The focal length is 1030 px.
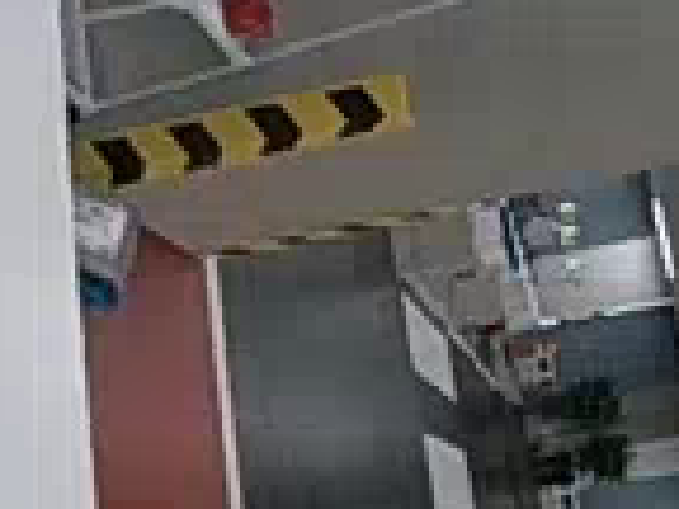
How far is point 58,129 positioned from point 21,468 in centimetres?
20.3

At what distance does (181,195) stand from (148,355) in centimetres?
43.3

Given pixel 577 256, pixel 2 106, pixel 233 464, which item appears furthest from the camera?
pixel 577 256

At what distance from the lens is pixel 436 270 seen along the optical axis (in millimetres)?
7444

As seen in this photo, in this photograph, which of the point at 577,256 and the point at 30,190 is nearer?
the point at 30,190

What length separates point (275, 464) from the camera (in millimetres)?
3542

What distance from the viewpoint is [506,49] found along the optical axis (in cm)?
225.5

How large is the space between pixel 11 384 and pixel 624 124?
7.563 feet

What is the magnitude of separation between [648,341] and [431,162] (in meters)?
10.395

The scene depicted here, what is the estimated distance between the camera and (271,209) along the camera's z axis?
2.844 m

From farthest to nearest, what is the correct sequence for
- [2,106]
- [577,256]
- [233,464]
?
1. [577,256]
2. [233,464]
3. [2,106]

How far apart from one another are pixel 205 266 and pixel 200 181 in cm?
71.9

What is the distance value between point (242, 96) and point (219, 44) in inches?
7.58

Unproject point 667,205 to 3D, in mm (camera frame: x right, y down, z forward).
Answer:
(3523, -526, 10986)

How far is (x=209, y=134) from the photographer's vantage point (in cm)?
240.3

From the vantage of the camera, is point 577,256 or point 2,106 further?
point 577,256

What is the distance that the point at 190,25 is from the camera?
2422 millimetres

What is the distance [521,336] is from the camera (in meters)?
12.852

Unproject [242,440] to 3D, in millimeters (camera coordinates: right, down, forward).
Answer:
(-309, 599, 3264)

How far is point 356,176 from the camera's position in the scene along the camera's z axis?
2694mm

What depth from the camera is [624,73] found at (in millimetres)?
2307

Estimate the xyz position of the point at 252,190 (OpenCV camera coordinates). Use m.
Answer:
(-0.228, -0.164, 2.705)
